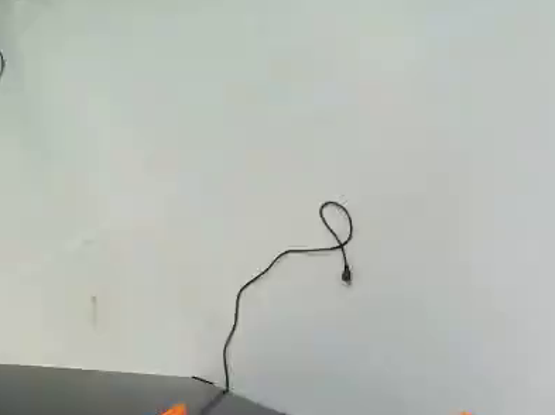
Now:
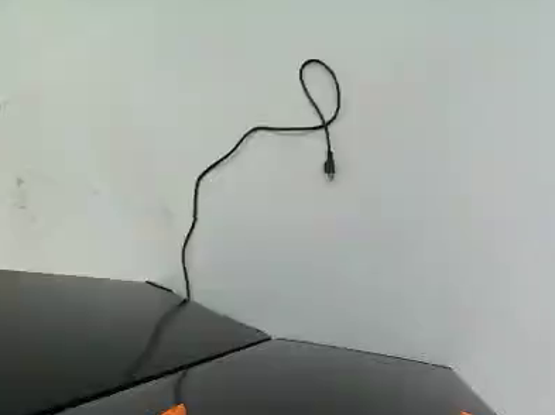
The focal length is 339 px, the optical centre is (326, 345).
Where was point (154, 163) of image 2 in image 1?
[204, 281]
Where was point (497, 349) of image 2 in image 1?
out of view
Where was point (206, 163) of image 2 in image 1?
[246, 280]
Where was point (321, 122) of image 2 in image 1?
[338, 243]
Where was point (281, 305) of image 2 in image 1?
[309, 393]
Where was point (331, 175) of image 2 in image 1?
[348, 282]
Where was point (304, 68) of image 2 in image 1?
[323, 208]
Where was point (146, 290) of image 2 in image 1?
[191, 383]
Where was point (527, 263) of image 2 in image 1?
[528, 344]
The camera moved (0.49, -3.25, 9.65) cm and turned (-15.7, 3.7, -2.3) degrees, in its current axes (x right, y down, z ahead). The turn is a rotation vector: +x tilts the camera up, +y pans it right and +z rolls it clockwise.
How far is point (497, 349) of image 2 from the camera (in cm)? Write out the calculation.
Same point in image 1: out of view, so can't triangulate
Depth by eye ≈ 85.0 cm
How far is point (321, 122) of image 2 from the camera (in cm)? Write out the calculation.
Same point in image 1: (338, 243)
Lens distortion: small
With the camera's turn undone = (338, 243) rotated by (15.7, -3.7, 2.3) degrees = (323, 130)
Disparity in y = 130 - 122 = 8 px, too small to triangulate
Depth by eye ≈ 85.6 cm
